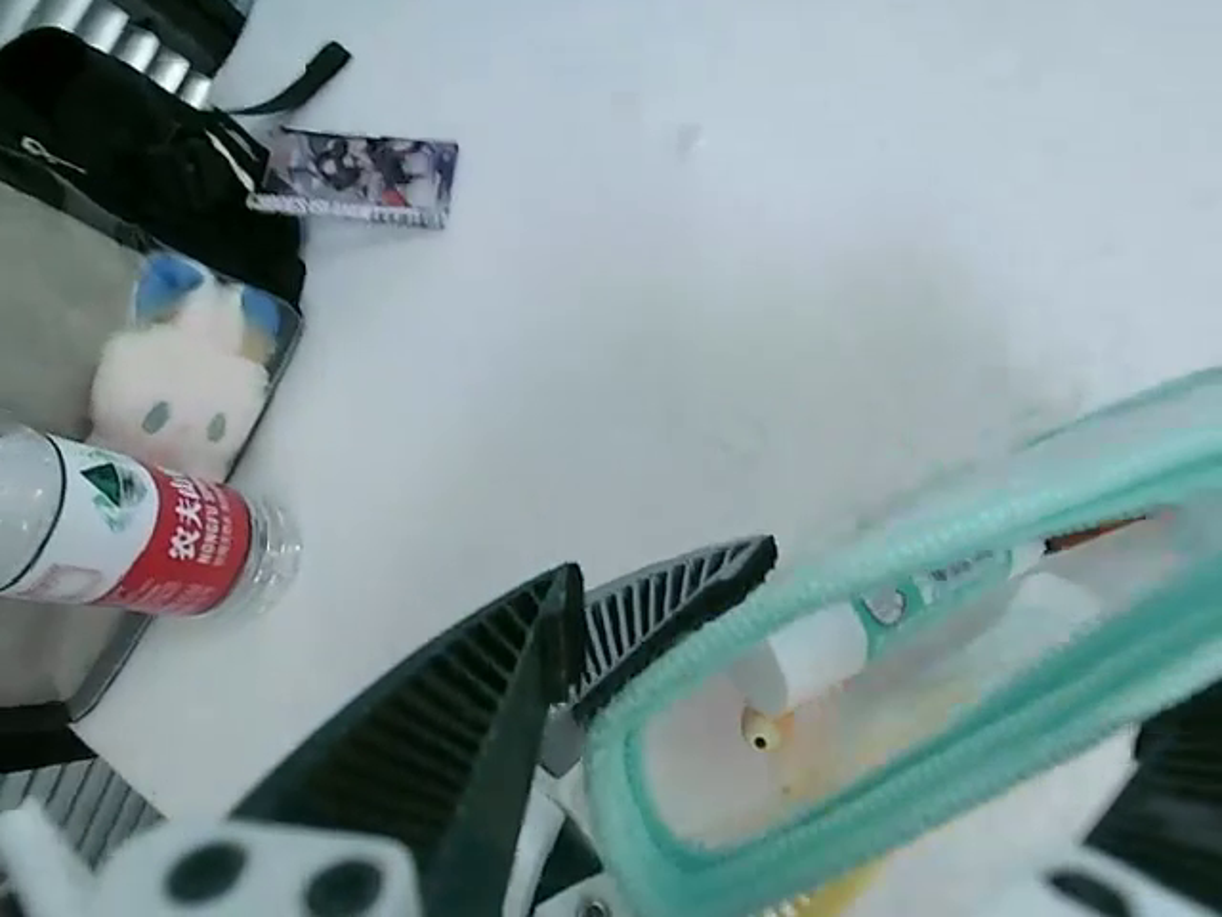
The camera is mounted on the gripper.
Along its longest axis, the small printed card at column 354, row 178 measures 9.3 centimeters.
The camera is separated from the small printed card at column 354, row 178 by 43.7 centimeters.
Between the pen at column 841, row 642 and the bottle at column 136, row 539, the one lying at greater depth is the bottle.
